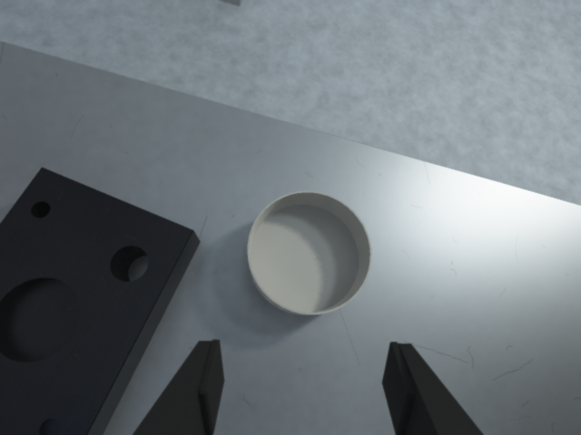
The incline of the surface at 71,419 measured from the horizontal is 0°.
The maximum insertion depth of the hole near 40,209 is 11mm.
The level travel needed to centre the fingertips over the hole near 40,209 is 164mm.
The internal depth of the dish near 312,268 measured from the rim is 24mm.
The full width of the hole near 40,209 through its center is 11mm.
